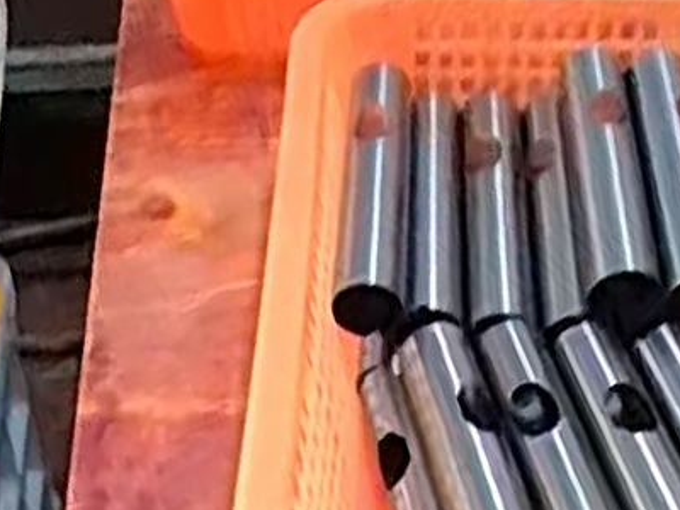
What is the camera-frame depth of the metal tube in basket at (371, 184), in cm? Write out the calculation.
Edges: (391, 65), (364, 338)
Physical size parallel to the image plane: about 10.5 cm
Apparent size = sqrt((391 - 364)^2 + (338 - 65)^2) = 274 px
Focal length: about 1320 px
Depth = focal length * physical size / apparent size = 1320 * 10.5 / 274 = 50.6 cm
